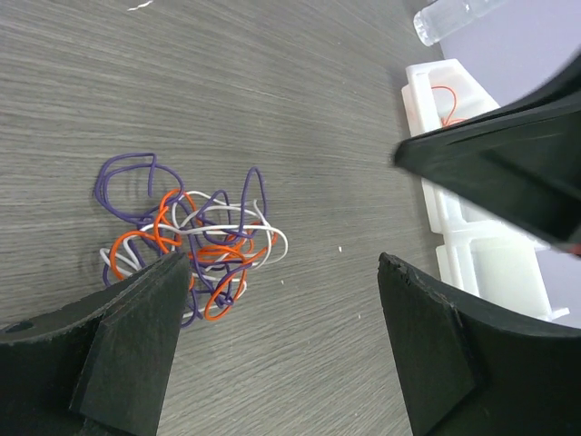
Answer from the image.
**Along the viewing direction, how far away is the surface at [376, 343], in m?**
0.321

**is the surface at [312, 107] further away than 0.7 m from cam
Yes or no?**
No.

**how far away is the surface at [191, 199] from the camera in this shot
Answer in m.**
0.221

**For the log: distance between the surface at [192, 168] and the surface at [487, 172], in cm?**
16.9

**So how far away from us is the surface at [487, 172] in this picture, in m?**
0.157

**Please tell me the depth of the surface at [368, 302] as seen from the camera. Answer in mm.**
329

